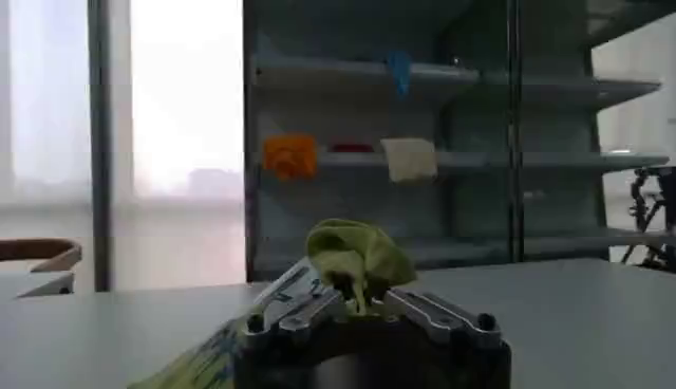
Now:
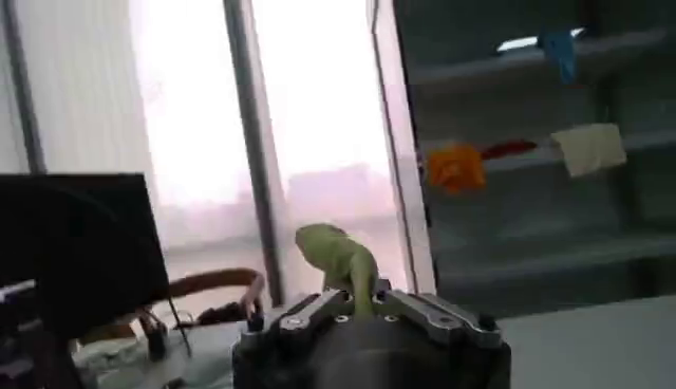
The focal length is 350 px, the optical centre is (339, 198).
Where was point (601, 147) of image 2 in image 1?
[419, 159]
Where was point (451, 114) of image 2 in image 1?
[311, 112]
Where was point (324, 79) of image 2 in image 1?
[193, 53]
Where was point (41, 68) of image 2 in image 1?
out of view
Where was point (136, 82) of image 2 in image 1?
out of view
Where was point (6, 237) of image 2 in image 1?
out of view
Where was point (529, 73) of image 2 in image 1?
[376, 85]
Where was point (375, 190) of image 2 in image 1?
[230, 176]
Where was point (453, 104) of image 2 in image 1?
[314, 102]
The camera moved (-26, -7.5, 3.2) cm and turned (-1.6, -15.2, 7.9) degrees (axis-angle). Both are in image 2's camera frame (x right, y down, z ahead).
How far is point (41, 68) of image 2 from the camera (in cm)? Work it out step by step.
Same point in image 1: out of view, so can't triangulate
Estimated depth ≈ 188.0 cm
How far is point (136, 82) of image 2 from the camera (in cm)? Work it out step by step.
Same point in image 1: out of view, so can't triangulate
Estimated depth ≈ 184.1 cm
